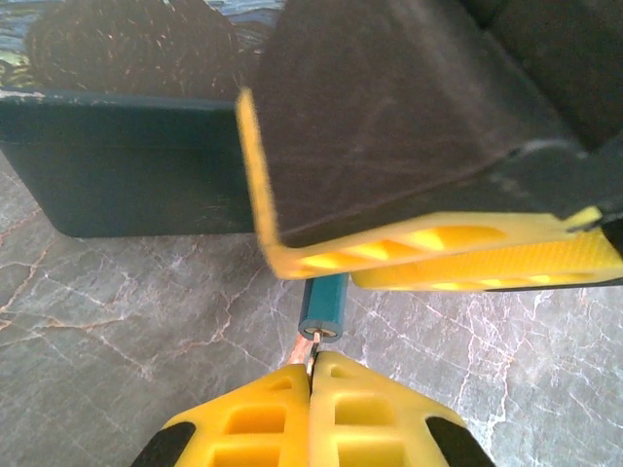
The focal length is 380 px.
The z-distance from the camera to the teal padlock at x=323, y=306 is 10 centimetres.
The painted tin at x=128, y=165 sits 10 centimetres from the camera.
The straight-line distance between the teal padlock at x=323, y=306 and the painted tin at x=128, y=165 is 6 centimetres.
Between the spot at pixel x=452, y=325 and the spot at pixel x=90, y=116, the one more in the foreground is the spot at pixel x=90, y=116.
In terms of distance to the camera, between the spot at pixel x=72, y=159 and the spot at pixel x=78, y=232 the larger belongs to the spot at pixel x=78, y=232.
